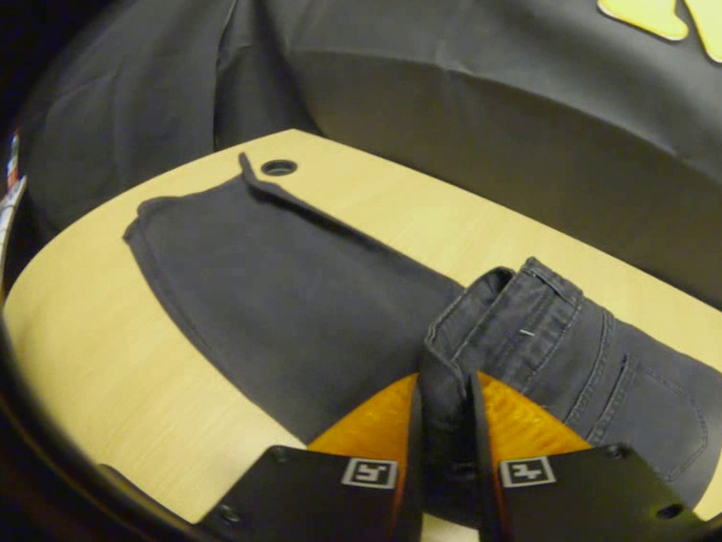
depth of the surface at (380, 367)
Looking through the camera, the surface at (380, 367) is about 7.0 inches away.
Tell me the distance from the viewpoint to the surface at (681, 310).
In camera coordinates, the surface at (681, 310) has a depth of 8.9 inches.
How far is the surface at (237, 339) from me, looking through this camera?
The range from the camera to the surface at (237, 339) is 7.4 inches.
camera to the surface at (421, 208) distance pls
From the viewpoint of this photo, the surface at (421, 208) is 13.9 inches away.
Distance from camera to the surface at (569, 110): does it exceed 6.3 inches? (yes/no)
Yes
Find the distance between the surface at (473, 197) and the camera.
The surface at (473, 197) has a depth from the camera of 15.4 inches.
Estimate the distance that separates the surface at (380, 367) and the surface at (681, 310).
The surface at (380, 367) and the surface at (681, 310) sit about 15.6 inches from each other.
